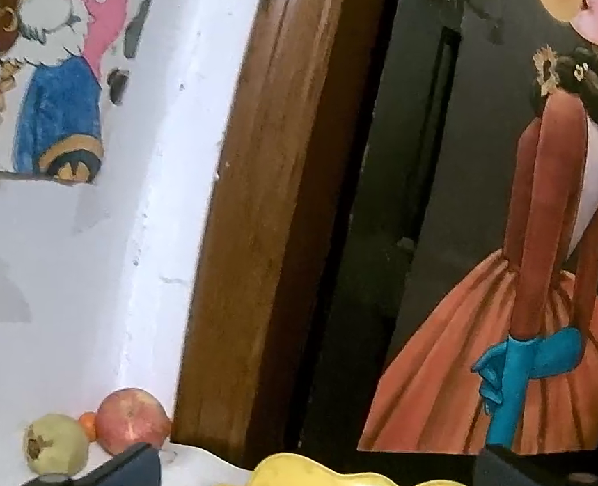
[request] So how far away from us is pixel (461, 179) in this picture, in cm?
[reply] Around 70.7 cm.
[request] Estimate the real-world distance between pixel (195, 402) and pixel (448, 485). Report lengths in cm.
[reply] It's about 27.1 cm.
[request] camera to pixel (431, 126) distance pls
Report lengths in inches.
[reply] Approximately 27.0 in.
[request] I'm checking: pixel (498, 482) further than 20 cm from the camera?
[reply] no
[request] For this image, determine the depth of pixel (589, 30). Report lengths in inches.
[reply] Around 29.8 in.
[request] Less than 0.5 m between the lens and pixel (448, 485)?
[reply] yes
